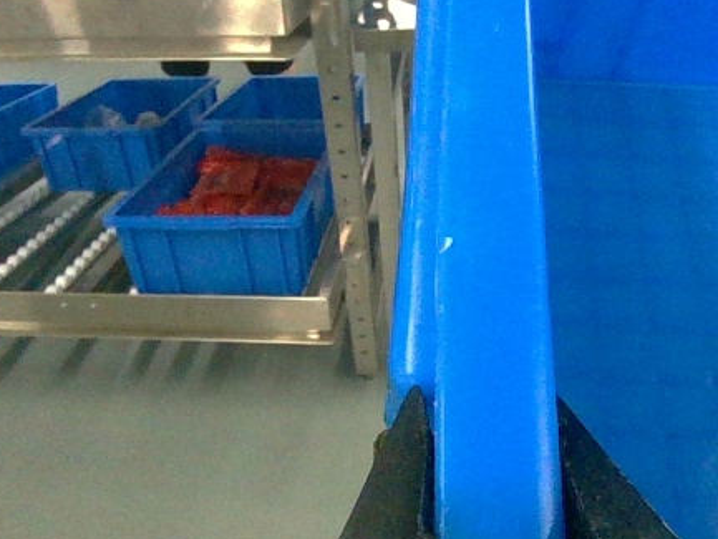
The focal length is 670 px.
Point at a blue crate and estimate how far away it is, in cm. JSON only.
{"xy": [85, 160], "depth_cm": 155.6}
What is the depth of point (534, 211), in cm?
9.4
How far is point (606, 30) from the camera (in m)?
0.293
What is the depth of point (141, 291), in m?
1.187
